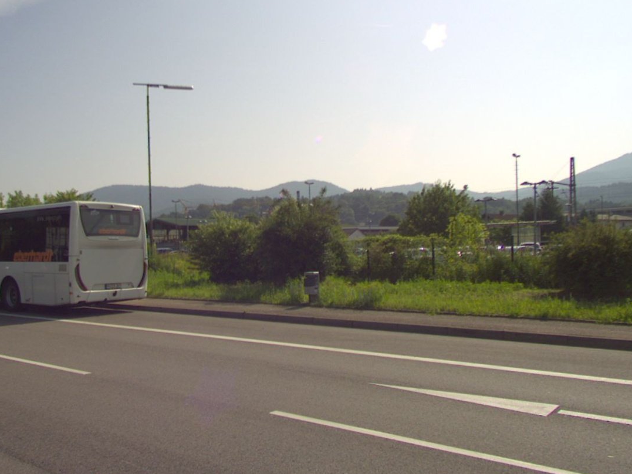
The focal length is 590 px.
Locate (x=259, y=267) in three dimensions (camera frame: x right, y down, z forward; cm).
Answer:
(-221, 113, 2242)

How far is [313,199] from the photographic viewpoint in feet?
60.3

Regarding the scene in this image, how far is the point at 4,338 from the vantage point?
1068 cm

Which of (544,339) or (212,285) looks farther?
(212,285)

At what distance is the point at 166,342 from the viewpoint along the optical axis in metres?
10.4

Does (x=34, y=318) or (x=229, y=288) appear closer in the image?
(x=34, y=318)

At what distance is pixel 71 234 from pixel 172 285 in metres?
8.31

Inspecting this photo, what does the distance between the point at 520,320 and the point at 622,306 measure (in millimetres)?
2159

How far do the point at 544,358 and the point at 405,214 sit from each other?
32886 millimetres

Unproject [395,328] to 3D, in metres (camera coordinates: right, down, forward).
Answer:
(1.55, 1.78, 11.96)

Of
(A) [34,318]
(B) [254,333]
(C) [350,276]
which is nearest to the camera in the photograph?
(B) [254,333]

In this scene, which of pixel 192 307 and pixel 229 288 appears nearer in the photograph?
pixel 192 307

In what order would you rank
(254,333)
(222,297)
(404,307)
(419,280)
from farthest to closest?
1. (419,280)
2. (222,297)
3. (404,307)
4. (254,333)

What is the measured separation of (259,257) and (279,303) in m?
3.99

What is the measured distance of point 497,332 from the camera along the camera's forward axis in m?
11.0

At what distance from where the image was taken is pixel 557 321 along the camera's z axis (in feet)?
38.7

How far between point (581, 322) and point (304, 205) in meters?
9.67

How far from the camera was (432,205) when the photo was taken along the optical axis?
40.0m

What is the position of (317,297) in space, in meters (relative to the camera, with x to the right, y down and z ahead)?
(0.01, 1.52, 15.26)

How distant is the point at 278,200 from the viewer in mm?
18655

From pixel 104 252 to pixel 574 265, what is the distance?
1136cm

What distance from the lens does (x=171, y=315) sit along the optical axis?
15.5 m

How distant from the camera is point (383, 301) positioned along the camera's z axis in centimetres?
1438
